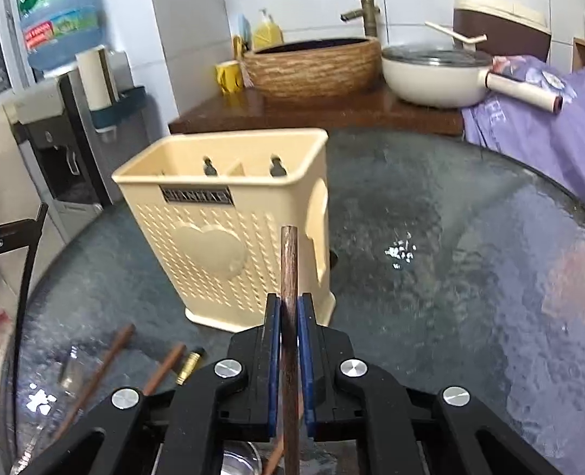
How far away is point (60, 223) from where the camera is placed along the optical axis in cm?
105.1

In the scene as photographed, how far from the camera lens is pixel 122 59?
853 mm

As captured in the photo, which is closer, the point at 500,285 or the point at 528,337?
the point at 528,337

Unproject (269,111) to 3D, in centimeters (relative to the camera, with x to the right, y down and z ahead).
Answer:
(-5.8, -32.0, 81.3)

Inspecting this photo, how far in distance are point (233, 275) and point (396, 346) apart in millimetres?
142

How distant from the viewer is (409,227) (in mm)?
373

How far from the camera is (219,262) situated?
232 mm

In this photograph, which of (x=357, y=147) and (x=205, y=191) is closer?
(x=205, y=191)

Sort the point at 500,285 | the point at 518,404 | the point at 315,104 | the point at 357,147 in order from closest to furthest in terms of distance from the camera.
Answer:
1. the point at 518,404
2. the point at 500,285
3. the point at 357,147
4. the point at 315,104

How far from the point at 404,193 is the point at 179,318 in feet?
1.050

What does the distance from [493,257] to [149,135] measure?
1.076 metres

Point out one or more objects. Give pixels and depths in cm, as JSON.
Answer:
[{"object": "brown wooden-handled utensil", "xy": [289, 257], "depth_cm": 13.3}]

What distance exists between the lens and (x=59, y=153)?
0.870 metres

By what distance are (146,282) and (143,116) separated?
0.849 m

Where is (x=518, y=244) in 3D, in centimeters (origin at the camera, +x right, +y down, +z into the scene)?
(25.5, 1.2, 31.6)

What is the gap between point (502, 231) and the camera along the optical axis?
1.112 ft

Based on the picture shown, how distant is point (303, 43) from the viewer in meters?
0.974

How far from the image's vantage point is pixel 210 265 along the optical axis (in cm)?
23.8
